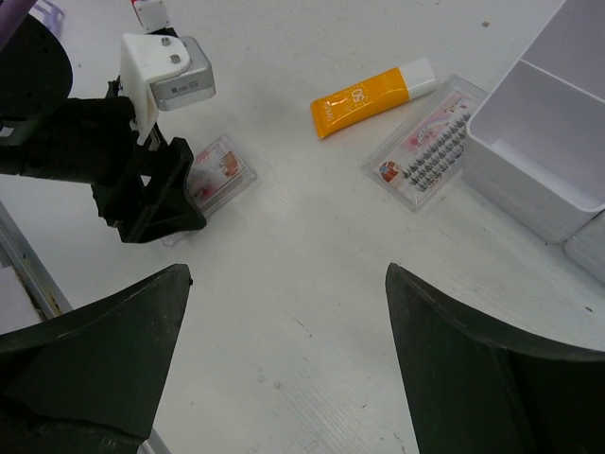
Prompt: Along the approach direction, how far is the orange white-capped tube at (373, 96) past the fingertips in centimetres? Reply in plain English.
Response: About 22.9 centimeters.

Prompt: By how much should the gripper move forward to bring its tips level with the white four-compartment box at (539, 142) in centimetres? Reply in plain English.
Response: I'd say 14.3 centimeters.

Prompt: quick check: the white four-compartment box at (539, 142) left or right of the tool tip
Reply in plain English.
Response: That's right.

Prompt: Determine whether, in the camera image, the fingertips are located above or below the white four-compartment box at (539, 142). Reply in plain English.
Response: The fingertips appear below the white four-compartment box at (539, 142) in the camera image.

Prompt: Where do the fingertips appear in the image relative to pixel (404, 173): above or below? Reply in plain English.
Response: In the image, the fingertips are below pixel (404, 173).

